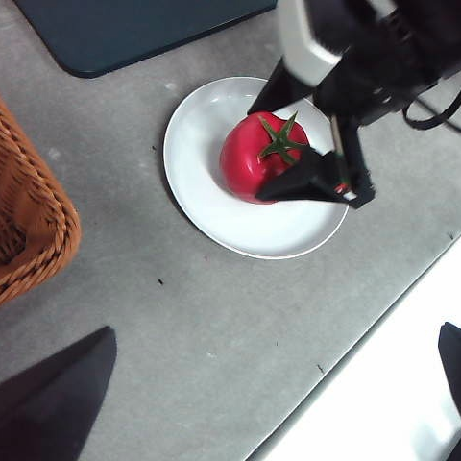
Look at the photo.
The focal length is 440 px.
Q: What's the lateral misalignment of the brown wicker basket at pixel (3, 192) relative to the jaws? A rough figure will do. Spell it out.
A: twenty centimetres left
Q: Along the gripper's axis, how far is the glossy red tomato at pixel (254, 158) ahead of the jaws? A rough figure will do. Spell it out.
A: twenty-five centimetres
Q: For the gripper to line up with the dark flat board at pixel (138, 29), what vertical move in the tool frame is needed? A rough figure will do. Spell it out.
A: eleven centimetres up
